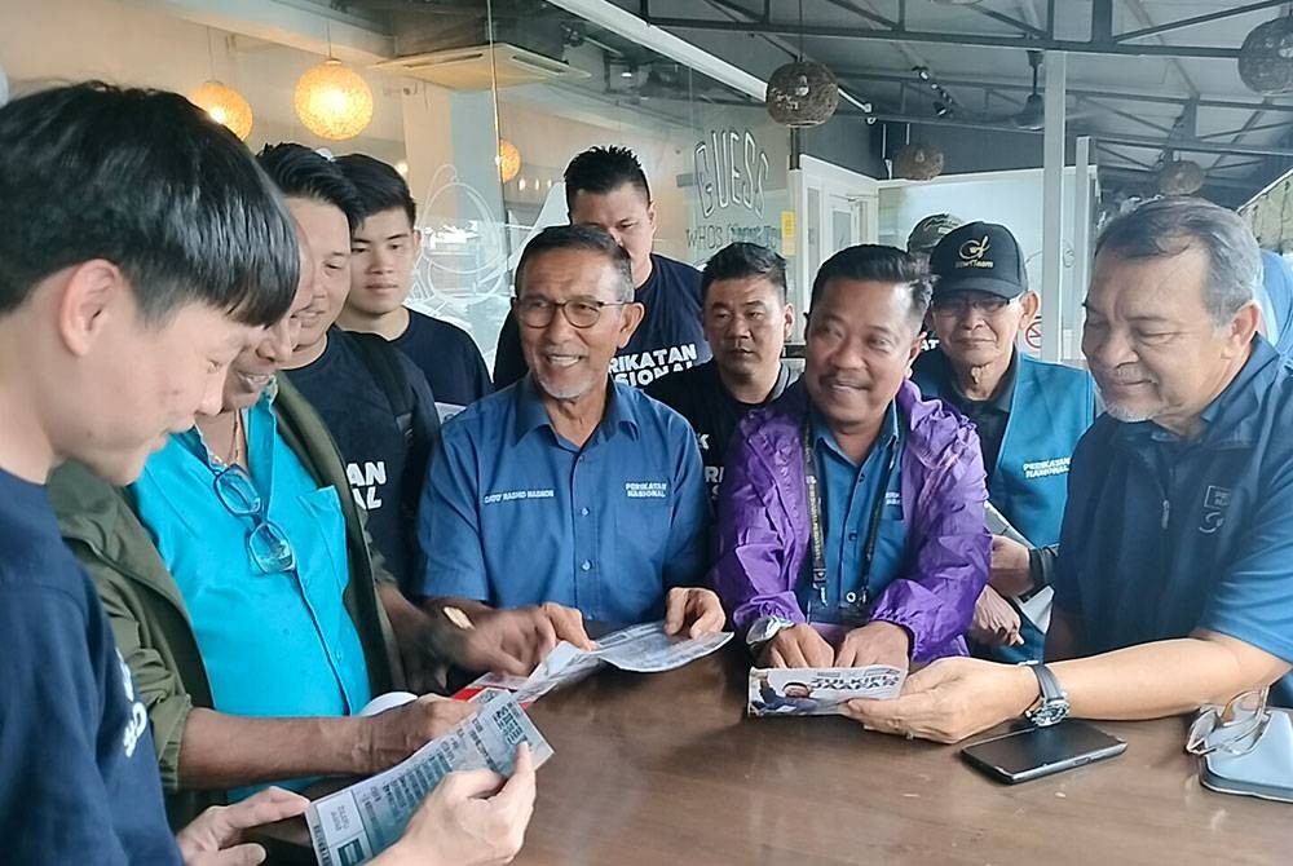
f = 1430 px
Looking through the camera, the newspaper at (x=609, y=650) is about 170.8 centimeters away.
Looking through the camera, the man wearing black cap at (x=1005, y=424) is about 234.2 centimeters away.
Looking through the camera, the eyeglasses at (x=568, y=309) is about 206.1 centimeters away.
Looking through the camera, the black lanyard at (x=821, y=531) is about 193.0 centimeters away.
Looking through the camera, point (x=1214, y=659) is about 156.3 centimeters away.
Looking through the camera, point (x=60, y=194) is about 110.9 centimeters away.
